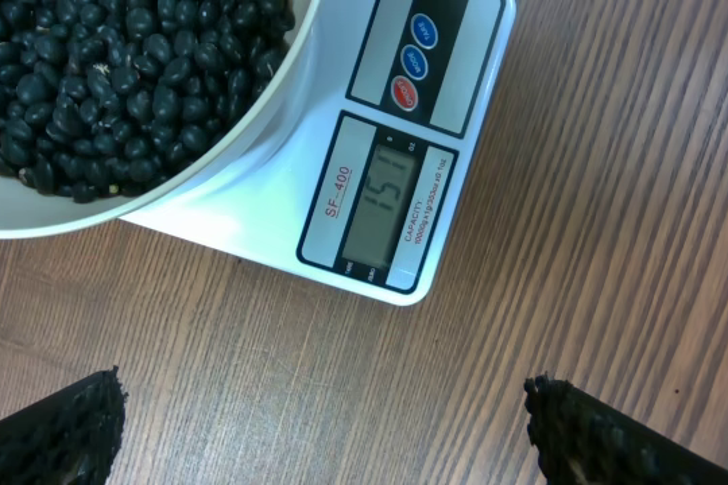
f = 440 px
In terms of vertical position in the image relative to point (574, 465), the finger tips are further up.
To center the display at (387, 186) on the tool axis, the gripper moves 0.9 in right and 0.4 in up.
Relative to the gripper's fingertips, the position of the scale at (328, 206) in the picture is higher.
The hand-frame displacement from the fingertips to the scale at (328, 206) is 0.1 in left, 0.1 in up and 4.1 in forward.
